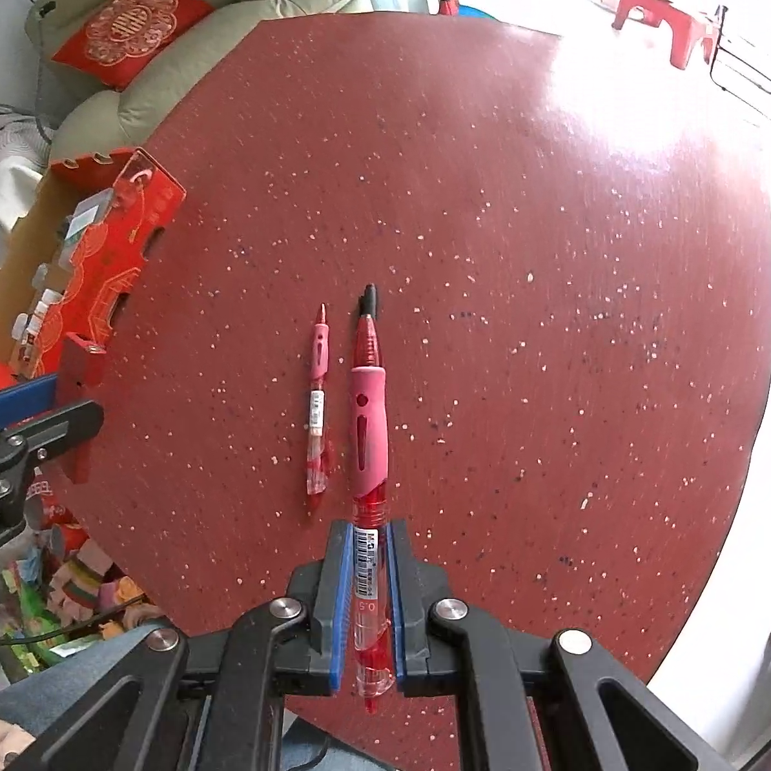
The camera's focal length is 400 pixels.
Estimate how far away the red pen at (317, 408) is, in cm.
27.9
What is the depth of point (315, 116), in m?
0.303
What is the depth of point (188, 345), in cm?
30.2
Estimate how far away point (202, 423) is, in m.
0.291
